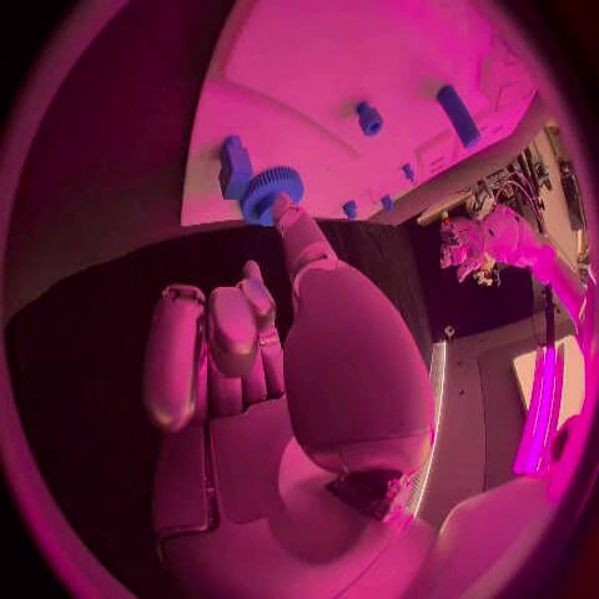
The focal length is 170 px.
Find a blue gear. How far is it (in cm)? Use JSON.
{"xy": [262, 190], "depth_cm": 12.6}
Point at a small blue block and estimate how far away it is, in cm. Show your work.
Pixel: (236, 174)
Edges: (235, 136), (235, 199)
Size in the image = 199 - 136 = 63 px
True size ~ 3.2 cm
Distance = focal length * true size / size in the image = 170 * 3.2 / 63 = 8.6 cm
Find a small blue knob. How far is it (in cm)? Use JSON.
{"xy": [371, 121], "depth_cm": 7.1}
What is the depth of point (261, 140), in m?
0.093
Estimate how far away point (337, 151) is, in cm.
12.8
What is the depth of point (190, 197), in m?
0.109
